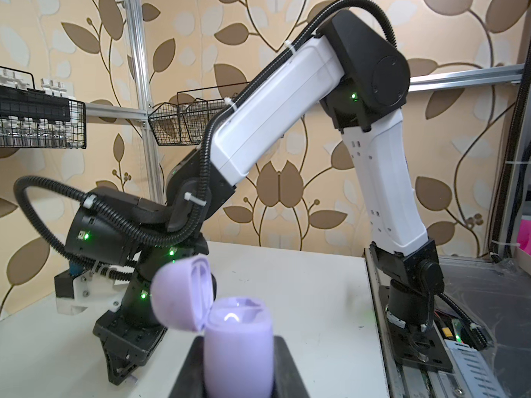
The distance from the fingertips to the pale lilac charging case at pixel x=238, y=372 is 0.032 metres.
